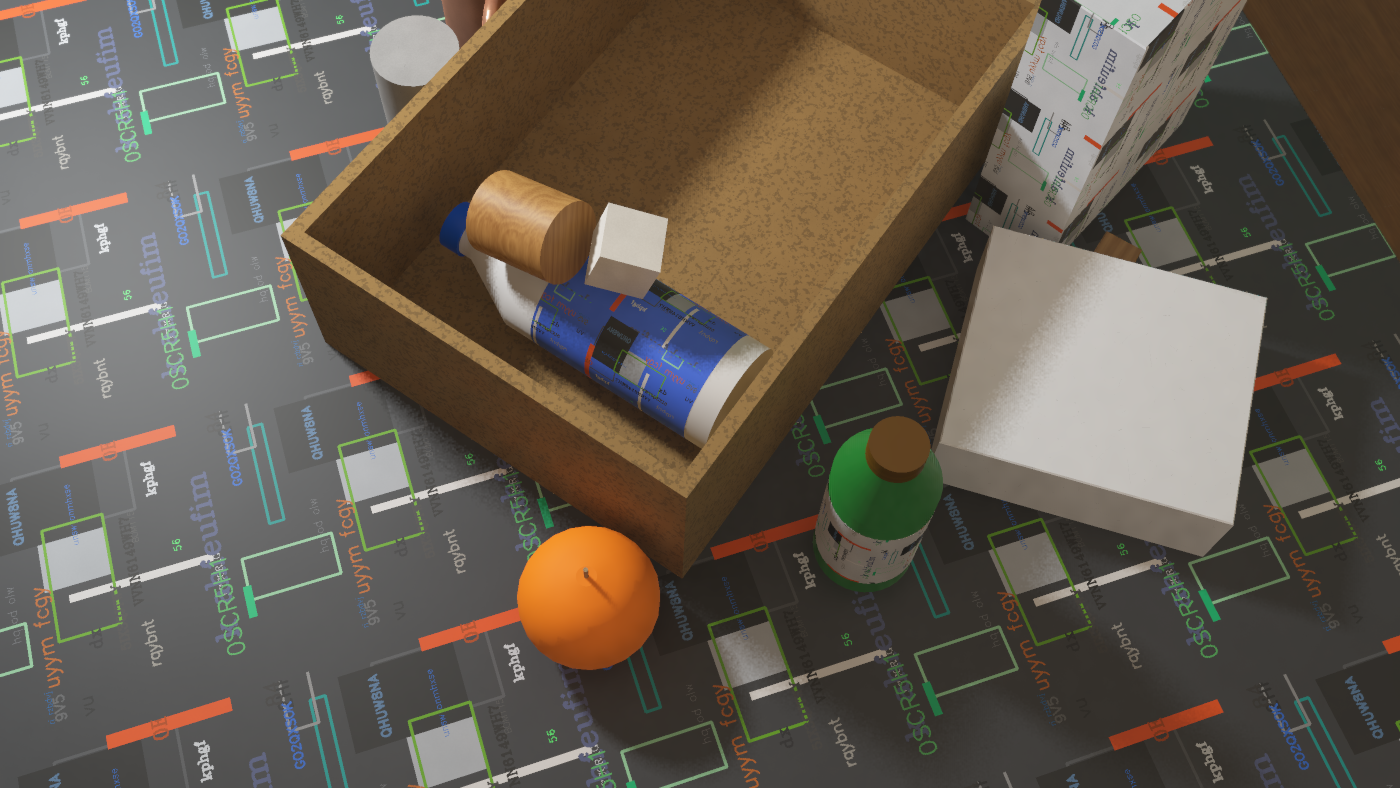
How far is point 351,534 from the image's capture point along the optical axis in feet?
2.757

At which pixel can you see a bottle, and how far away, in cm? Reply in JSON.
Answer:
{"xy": [626, 339], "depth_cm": 82.4}

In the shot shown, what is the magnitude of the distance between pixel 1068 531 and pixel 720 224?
283mm

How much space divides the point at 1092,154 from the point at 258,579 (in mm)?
516

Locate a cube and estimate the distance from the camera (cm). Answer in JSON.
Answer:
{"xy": [626, 251], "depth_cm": 78.7}

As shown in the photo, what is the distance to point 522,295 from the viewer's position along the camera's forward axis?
33.14 inches

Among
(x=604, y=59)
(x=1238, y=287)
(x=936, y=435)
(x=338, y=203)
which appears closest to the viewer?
(x=338, y=203)

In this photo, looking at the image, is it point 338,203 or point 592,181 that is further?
point 592,181

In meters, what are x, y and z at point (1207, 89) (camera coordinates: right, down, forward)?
(0.339, -0.203, 0.995)

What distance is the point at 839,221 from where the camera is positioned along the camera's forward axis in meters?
0.937

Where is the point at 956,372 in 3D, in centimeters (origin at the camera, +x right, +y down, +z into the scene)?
(14.5, -1.2, 84.1)

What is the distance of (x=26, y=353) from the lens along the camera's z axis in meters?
0.884

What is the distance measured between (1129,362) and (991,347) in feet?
0.257

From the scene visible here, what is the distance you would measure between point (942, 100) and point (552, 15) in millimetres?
264

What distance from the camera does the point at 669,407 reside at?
82.4cm

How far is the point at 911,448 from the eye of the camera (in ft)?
2.363

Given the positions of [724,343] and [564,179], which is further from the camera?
[564,179]

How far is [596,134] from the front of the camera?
0.961m

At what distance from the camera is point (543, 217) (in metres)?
0.789
